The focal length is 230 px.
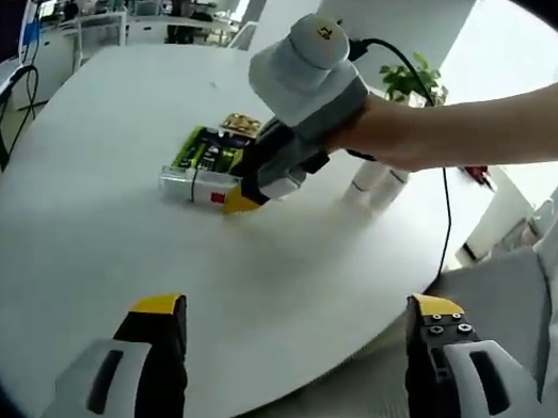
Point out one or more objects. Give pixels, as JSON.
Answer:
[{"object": "round white table", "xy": [90, 229]}]

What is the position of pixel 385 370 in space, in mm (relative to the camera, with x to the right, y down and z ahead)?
(104, 168, 168)

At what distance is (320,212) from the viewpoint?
299 mm

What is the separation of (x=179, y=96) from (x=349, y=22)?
3.29 meters

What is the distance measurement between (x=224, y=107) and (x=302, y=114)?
0.34 m

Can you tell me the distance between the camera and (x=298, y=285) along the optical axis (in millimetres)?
218

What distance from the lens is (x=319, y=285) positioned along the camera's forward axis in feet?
0.74

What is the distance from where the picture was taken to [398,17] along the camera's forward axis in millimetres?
1749

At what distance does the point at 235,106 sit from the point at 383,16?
3047mm

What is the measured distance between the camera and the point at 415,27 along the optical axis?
1.65m

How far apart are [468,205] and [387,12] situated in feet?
9.63

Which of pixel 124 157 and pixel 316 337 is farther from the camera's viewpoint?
pixel 124 157

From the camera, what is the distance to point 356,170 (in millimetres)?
414

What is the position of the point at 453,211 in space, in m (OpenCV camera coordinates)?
(0.454, 0.013, 0.461)

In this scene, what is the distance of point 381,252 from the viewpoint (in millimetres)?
283

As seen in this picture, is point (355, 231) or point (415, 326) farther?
point (355, 231)

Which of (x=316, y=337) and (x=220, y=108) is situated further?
(x=220, y=108)

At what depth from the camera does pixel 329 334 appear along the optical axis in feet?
0.62
